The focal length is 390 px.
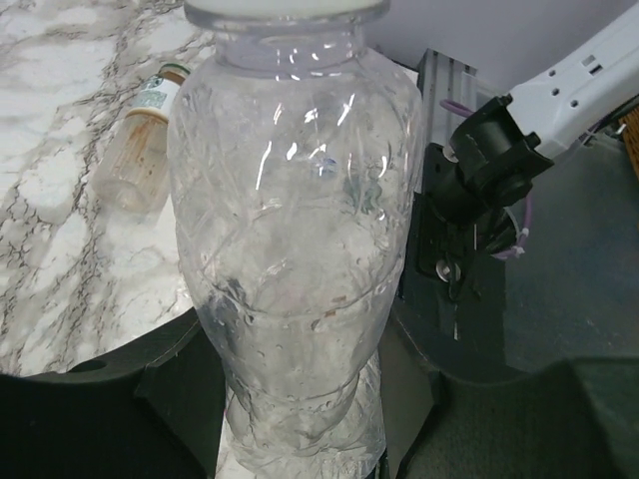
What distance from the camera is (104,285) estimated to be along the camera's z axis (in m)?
0.327

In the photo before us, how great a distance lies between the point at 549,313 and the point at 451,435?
0.472 metres

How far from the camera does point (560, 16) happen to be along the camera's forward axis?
55.3 centimetres

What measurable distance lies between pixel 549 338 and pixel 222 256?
46.2cm

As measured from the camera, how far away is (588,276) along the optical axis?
508 mm

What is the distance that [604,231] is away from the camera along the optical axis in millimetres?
562

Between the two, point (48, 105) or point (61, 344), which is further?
point (48, 105)

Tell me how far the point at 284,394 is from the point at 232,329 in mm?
25

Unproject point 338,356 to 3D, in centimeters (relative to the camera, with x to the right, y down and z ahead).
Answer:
(0.4, 2.9, 10.2)

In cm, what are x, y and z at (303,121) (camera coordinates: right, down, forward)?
(-0.4, -2.7, 8.7)

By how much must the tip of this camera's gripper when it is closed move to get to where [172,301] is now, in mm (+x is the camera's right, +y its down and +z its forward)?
(-124, 31, 189)

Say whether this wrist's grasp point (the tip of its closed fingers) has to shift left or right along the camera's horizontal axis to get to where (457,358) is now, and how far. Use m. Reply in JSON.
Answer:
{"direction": "right", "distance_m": 0.035}

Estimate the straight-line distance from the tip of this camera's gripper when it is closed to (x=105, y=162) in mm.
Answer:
273

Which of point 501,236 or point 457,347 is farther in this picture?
point 501,236

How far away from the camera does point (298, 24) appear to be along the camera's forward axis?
7.8 centimetres

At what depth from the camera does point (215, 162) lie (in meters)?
0.089

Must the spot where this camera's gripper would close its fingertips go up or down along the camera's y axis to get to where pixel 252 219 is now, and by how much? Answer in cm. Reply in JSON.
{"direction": "up", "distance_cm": 2.5}

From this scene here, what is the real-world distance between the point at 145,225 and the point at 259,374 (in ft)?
0.999

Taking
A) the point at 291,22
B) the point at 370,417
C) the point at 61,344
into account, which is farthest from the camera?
the point at 61,344

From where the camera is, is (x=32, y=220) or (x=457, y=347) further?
(x=32, y=220)

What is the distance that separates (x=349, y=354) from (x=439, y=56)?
0.659m

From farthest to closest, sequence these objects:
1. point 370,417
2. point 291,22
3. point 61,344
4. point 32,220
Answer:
1. point 32,220
2. point 61,344
3. point 370,417
4. point 291,22

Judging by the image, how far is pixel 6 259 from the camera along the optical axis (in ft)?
1.027

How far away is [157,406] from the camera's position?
0.074 meters

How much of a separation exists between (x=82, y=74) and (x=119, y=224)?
0.626 feet

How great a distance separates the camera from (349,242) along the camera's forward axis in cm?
9.3

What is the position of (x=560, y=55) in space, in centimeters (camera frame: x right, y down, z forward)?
(36.6, -29.1, 59.5)
